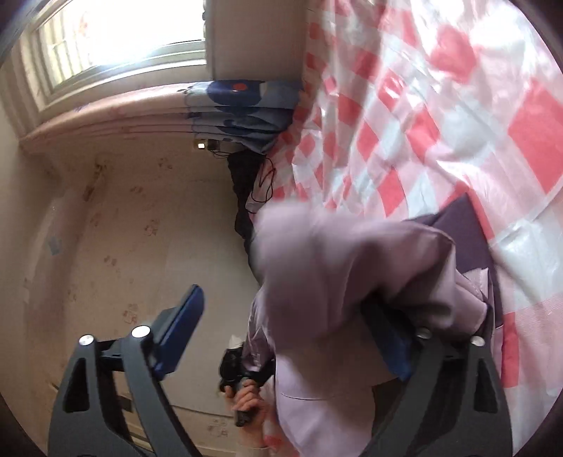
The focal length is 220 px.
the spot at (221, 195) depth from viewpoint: 132.9 centimetres
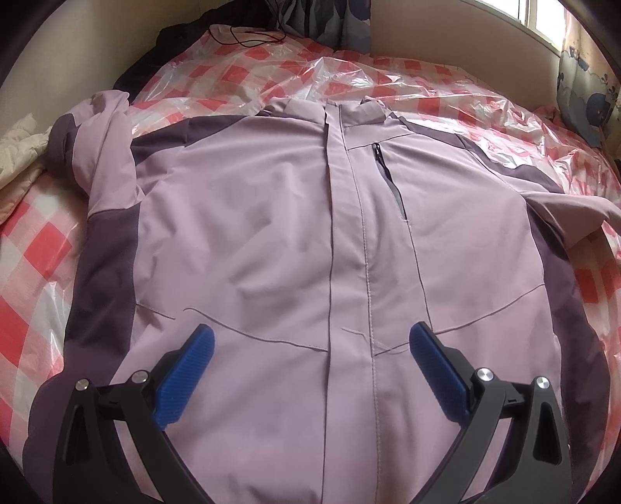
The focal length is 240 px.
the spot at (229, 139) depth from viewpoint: 28.6 centimetres
